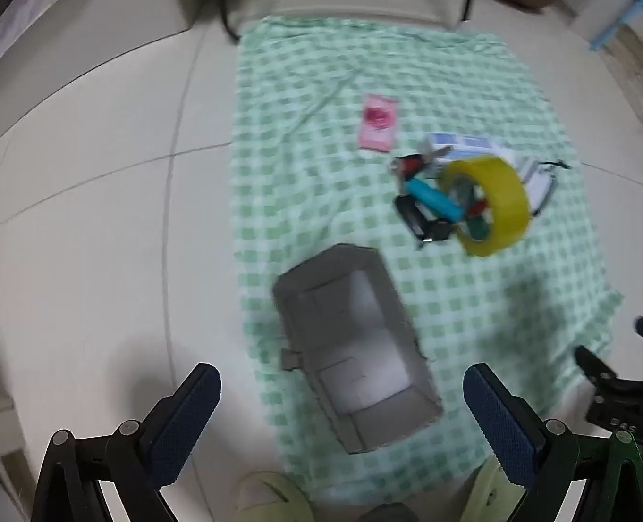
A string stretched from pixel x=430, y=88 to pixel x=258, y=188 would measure thirty centimetres.
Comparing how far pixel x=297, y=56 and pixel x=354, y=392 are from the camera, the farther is pixel x=297, y=56.
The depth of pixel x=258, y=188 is thirty-three centimetres.
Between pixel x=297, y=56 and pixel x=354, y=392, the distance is forty-five centimetres.
